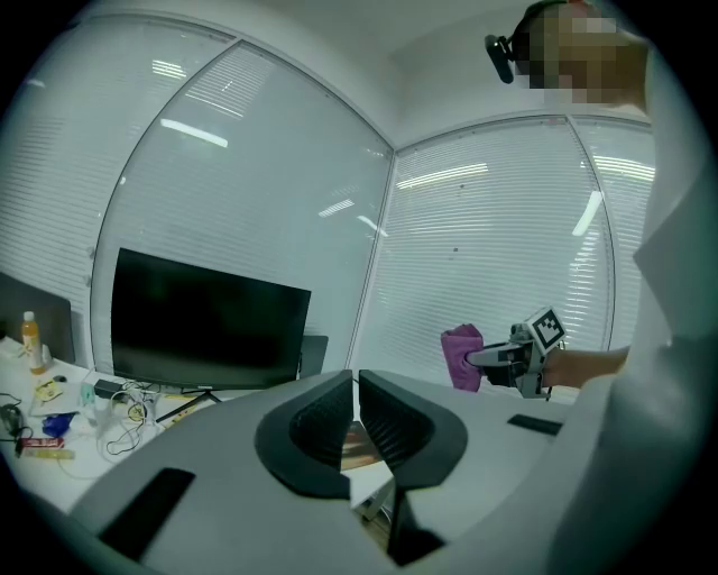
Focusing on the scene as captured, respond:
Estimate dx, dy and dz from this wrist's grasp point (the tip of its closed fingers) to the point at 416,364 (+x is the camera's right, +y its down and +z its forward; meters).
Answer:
(0.273, 0.318, 0.640)

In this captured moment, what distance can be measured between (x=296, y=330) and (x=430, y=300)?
23.92 inches

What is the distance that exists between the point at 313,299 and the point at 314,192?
21.07 inches

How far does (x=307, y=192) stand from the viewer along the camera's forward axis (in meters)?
0.735

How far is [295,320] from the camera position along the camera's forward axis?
55.9 cm

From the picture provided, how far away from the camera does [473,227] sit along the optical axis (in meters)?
0.676

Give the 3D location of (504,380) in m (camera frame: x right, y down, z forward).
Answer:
(0.294, 0.188, 0.252)

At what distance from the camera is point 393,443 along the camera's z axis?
6.9 centimetres

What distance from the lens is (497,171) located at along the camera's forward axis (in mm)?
604

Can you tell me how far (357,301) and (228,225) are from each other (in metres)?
0.776

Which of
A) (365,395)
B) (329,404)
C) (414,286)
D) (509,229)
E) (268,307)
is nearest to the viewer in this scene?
(329,404)

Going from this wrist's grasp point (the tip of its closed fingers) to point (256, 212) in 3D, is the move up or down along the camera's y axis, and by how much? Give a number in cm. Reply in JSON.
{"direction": "up", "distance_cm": 35.6}

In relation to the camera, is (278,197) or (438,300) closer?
(278,197)

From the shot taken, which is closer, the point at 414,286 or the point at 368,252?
the point at 414,286

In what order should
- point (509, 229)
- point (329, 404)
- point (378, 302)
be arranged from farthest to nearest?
point (378, 302), point (509, 229), point (329, 404)

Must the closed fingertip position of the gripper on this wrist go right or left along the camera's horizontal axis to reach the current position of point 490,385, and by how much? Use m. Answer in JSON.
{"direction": "right", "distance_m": 0.506}

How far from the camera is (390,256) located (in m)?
1.003

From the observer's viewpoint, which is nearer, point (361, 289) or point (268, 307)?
point (268, 307)

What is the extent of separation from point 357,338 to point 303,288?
483 mm

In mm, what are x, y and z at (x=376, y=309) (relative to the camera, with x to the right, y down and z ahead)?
(108, 132, 1002)

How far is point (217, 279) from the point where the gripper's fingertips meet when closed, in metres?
0.501

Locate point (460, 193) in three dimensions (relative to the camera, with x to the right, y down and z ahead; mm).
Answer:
(536, -493, 743)

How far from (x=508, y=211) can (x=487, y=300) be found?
0.414 metres

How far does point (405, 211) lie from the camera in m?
0.985

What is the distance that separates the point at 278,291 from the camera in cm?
51.5

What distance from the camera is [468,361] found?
0.270 meters

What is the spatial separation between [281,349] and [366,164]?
3.791 feet
